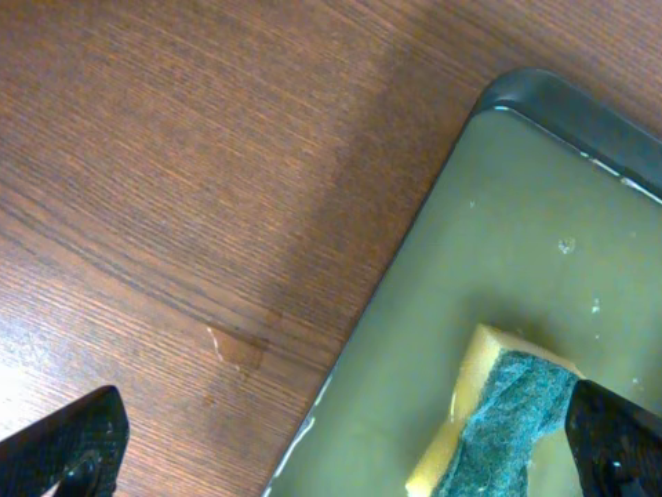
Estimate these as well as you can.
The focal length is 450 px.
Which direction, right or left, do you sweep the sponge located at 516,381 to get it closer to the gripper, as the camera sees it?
left
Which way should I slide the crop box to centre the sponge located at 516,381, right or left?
right
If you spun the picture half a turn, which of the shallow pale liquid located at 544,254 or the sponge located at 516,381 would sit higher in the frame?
the sponge
